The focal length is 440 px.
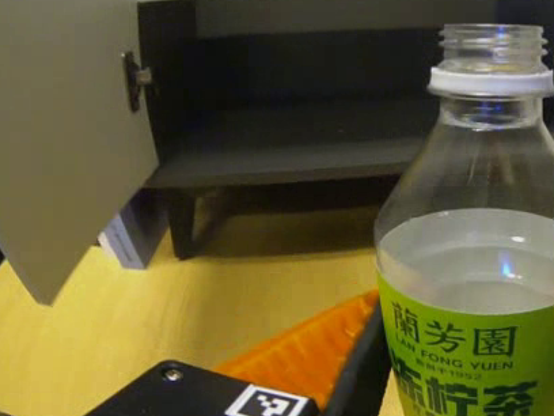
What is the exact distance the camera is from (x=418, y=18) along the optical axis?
21.81 inches

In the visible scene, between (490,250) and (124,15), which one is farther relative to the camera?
(124,15)

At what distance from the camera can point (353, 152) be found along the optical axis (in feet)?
1.440

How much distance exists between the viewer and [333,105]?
1.935 ft

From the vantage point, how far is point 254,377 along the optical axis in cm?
10.9

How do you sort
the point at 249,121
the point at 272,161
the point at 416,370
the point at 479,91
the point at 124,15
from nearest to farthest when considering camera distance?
the point at 479,91, the point at 416,370, the point at 124,15, the point at 272,161, the point at 249,121

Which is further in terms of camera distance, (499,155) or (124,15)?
(124,15)

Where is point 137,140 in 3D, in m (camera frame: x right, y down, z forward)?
(-0.137, -0.060, 0.401)

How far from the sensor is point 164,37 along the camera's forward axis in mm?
462

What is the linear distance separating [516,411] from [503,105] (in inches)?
4.01

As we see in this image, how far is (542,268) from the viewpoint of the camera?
8.7 cm

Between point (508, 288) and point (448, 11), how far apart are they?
60.5cm

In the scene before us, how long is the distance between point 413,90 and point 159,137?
0.387 m

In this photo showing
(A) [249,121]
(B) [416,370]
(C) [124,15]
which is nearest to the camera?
(B) [416,370]

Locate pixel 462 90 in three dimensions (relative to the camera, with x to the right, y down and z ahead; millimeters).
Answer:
(42, -31, 90)

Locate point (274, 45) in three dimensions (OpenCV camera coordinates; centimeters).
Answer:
(-1.5, -26.1, 60.3)

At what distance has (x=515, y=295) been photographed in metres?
0.088

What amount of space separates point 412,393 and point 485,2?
2.086ft

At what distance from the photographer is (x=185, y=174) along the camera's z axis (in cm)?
44.2

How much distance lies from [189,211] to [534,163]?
44.2cm

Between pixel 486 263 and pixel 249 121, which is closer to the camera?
pixel 486 263

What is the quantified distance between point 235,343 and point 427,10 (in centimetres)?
55.6

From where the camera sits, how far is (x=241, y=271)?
0.485m
